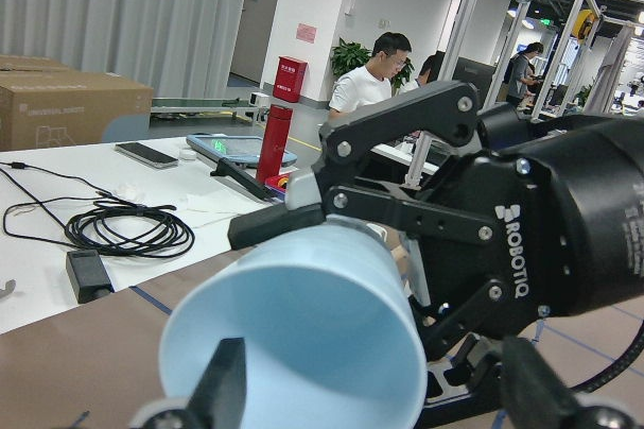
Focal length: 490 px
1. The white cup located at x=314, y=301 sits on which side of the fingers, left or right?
Left.
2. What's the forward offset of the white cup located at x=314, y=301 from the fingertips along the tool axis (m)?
0.056 meters.
